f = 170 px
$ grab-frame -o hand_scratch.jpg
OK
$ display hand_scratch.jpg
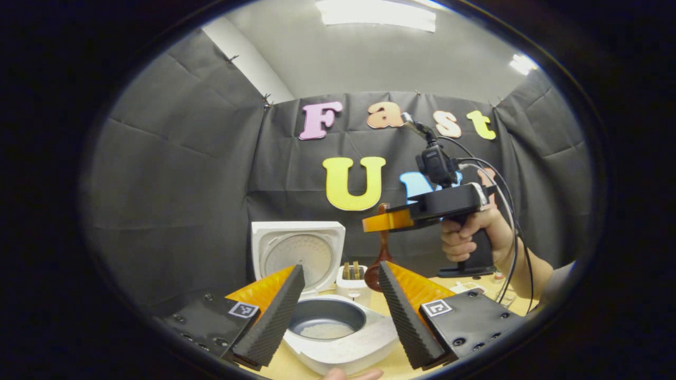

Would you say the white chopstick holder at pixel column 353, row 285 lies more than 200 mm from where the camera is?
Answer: Yes.
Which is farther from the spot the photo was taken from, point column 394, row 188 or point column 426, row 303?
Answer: Point column 394, row 188.
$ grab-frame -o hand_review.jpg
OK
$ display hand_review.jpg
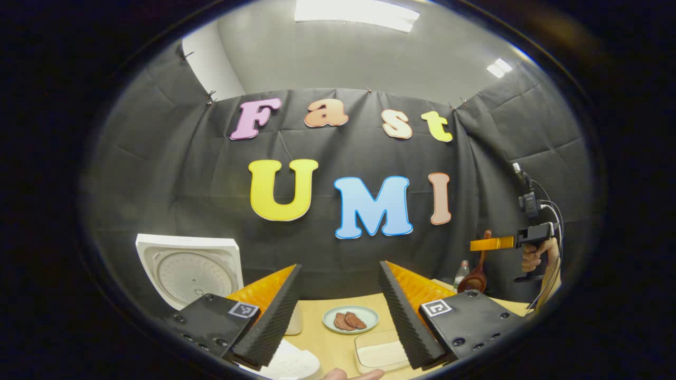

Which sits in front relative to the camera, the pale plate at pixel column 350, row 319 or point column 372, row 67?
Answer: The pale plate at pixel column 350, row 319.
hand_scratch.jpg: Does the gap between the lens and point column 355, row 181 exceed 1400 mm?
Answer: No.
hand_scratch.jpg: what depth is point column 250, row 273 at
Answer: About 879 mm.
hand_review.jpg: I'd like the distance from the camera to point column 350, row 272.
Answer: About 727 mm.
